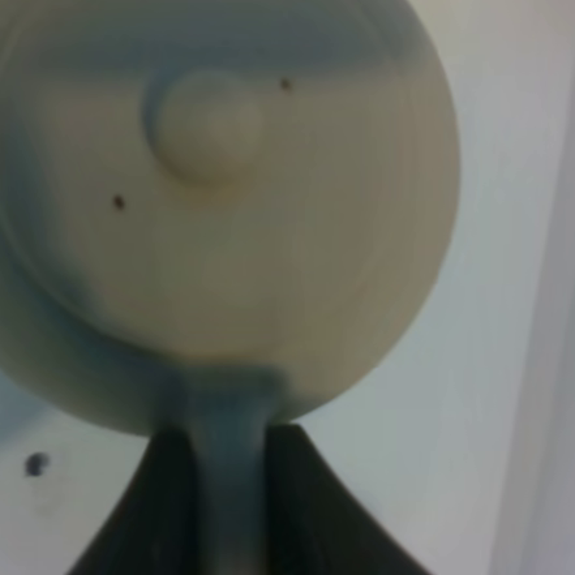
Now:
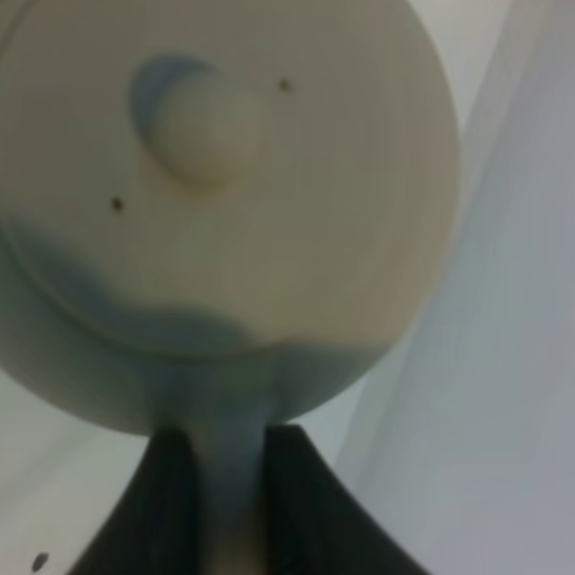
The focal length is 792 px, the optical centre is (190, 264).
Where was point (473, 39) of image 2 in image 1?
[555, 12]
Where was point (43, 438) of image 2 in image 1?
hidden
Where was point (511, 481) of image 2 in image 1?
out of view
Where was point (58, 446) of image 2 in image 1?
hidden
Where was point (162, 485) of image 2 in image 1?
on the gripper
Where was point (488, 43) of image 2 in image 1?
[573, 12]
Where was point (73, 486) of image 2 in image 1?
hidden
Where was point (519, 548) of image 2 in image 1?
out of view
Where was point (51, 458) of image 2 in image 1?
hidden
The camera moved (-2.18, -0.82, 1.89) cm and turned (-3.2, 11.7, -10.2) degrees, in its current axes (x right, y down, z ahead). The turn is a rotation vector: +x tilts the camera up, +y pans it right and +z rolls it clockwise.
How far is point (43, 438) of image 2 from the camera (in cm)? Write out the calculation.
Same point in image 1: hidden, so can't triangulate
Depth by eye ~ 25.2 cm
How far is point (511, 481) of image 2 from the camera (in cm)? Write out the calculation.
Same point in image 1: out of view, so can't triangulate
Depth by eye ~ 46.1 cm
